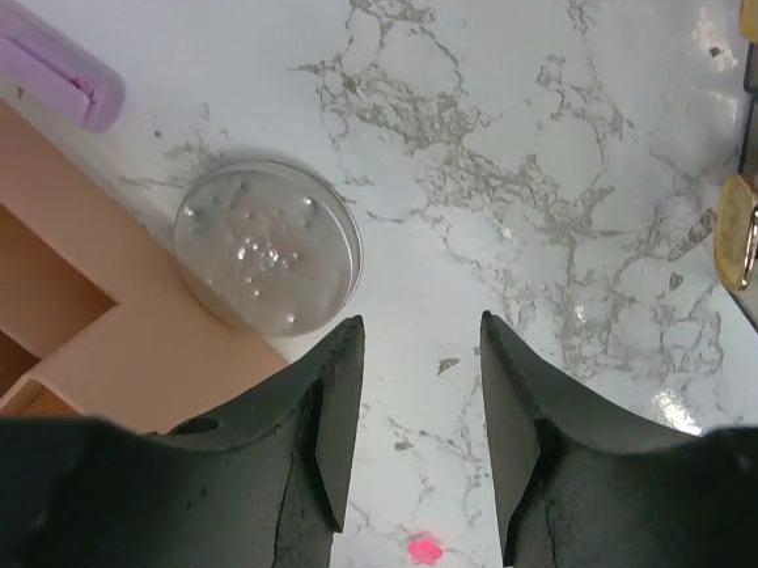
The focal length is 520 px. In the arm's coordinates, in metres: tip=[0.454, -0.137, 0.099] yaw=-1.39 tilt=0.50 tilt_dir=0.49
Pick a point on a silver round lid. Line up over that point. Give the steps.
Silver round lid: at (266, 236)
Spot straight below the gripper: (453, 229)
Gap right in the image ≈ -0.081 m
Gap up in the image ≈ -0.003 m
Image right, in the arm's axes = (cos(yaw), sin(yaw)) = (cos(-1.39), sin(-1.39)) = (0.180, -0.984)
Image up, in the arm's axes = (-sin(yaw), cos(yaw)) = (0.984, 0.180)
Move = gap right × image right + gap up × image up = -0.081 × (0.180, -0.984) + (-0.003) × (0.984, 0.180) = (-0.018, 0.079) m
Target = tip + move = (0.454, -0.137) + (-0.018, 0.079) = (0.436, -0.058) m
Length of the move = √((-0.018)² + 0.079²) = 0.081 m
Lined up before moving (within 0.02 m)? 0.081 ≥ 0.02, so no
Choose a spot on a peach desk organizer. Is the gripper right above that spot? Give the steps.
Peach desk organizer: at (106, 334)
Spot straight below the gripper: (453, 229)
Gap right in the image ≈ -0.129 m
Gap up in the image ≈ -0.029 m
Image right, in the arm's axes = (cos(yaw), sin(yaw)) = (cos(-1.39), sin(-1.39)) = (0.180, -0.984)
Image up, in the arm's axes = (-sin(yaw), cos(yaw)) = (0.984, 0.180)
Move = gap right × image right + gap up × image up = -0.129 × (0.180, -0.984) + (-0.029) × (0.984, 0.180) = (-0.052, 0.122) m
Target = tip + move = (0.454, -0.137) + (-0.052, 0.122) = (0.402, -0.015) m
Length of the move = √((-0.052)² + 0.122²) = 0.133 m
Lined up (within 0.02 m)? 0.133 ≥ 0.02, so no
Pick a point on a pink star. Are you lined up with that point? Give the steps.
Pink star: at (426, 552)
Spot straight below the gripper: (453, 229)
Gap right in the image ≈ -0.014 m
Gap up in the image ≈ -0.219 m
Image right, in the arm's axes = (cos(yaw), sin(yaw)) = (cos(-1.39), sin(-1.39)) = (0.180, -0.984)
Image up, in the arm's axes = (-sin(yaw), cos(yaw)) = (0.984, 0.180)
Move = gap right × image right + gap up × image up = -0.014 × (0.180, -0.984) + (-0.219) × (0.984, 0.180) = (-0.218, -0.026) m
Target = tip + move = (0.454, -0.137) + (-0.218, -0.026) = (0.236, -0.163) m
Length of the move = √((-0.218)² + (-0.026)²) = 0.220 m
Lined up (within 0.02 m)? 0.220 ≥ 0.02, so no
